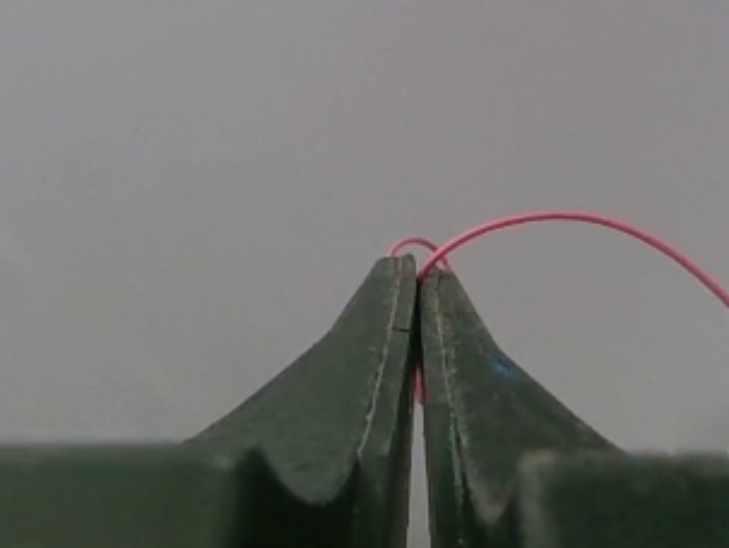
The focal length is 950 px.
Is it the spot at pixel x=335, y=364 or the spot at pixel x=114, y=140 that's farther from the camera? the spot at pixel x=114, y=140
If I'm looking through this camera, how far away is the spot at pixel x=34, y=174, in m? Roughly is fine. 0.56 meters
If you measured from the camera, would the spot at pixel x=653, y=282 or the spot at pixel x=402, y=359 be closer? the spot at pixel x=402, y=359
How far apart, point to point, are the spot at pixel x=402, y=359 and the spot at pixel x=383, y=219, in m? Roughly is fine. 0.50 meters
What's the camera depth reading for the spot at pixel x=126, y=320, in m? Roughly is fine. 0.59 meters
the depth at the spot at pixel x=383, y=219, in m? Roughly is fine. 0.60 meters
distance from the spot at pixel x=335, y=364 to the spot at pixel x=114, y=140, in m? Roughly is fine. 0.49 meters
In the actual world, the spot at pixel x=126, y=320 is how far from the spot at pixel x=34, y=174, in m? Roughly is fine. 0.10 meters
